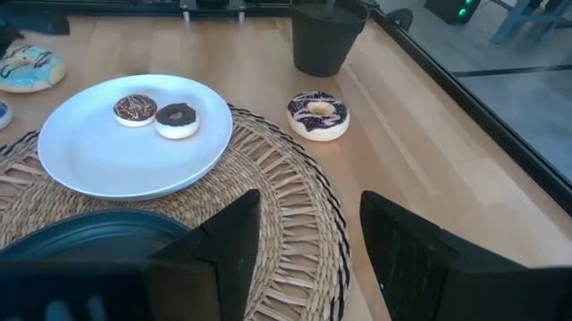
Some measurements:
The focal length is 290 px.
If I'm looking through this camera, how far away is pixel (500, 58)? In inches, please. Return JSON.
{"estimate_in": 108}
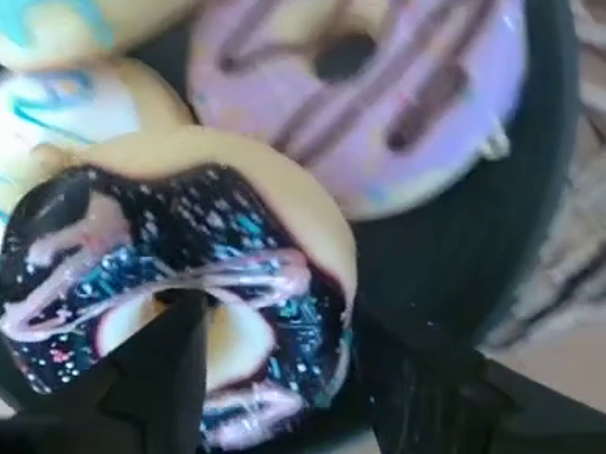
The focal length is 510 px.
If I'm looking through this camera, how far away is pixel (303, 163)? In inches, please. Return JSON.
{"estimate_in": 5}
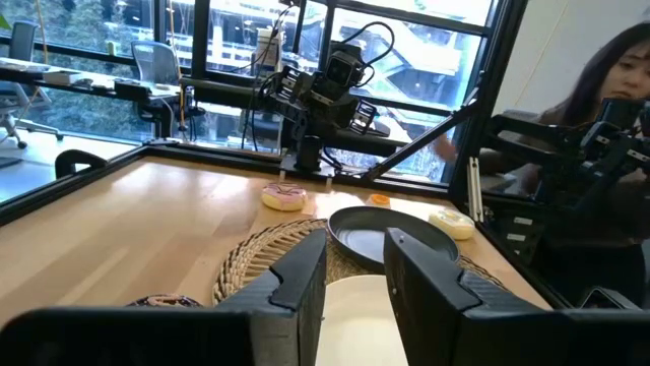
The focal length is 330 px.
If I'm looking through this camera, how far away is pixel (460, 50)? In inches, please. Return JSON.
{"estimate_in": 130}
